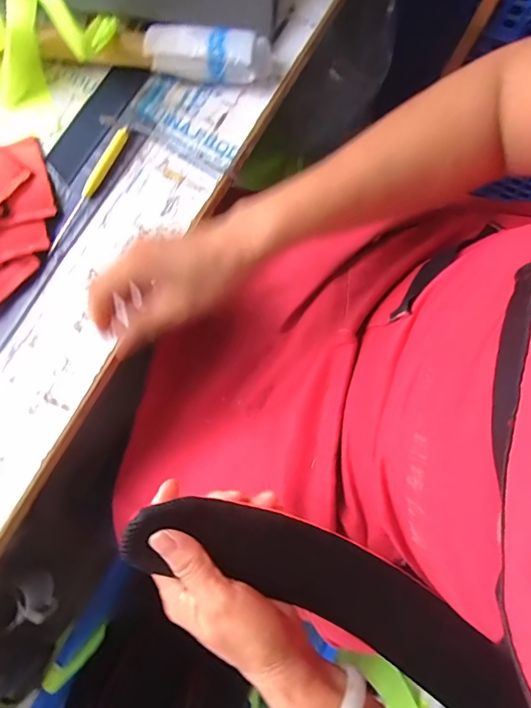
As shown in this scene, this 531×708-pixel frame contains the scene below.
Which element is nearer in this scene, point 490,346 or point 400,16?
point 490,346

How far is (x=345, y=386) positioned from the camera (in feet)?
1.27

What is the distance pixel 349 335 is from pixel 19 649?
0.92 meters

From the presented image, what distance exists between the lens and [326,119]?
0.76 meters

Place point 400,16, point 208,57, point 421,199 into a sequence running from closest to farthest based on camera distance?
point 421,199 → point 208,57 → point 400,16

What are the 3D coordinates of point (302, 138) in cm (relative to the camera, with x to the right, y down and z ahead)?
(6.8, -39.7, 81.6)

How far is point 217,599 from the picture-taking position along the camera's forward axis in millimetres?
272

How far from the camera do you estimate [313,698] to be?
273 mm

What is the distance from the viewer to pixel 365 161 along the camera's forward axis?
32.0 cm

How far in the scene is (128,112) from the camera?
446 millimetres

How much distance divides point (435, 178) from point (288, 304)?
0.18m

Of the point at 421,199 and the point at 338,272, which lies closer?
the point at 421,199

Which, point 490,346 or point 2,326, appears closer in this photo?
point 490,346

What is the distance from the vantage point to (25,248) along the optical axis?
0.40 m

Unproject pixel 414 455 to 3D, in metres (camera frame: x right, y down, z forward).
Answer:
(0.102, 0.070, 0.304)

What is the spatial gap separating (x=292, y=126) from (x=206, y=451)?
0.62 metres

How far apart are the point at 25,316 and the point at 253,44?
0.34 meters

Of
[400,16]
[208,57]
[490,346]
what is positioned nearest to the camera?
[490,346]

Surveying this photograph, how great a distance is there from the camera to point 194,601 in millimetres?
280

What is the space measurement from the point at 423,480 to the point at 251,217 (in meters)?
0.22

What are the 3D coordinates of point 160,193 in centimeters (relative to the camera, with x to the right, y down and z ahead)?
(-10.2, -15.6, 42.9)

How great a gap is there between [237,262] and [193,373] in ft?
0.65

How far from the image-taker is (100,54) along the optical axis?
0.43 metres
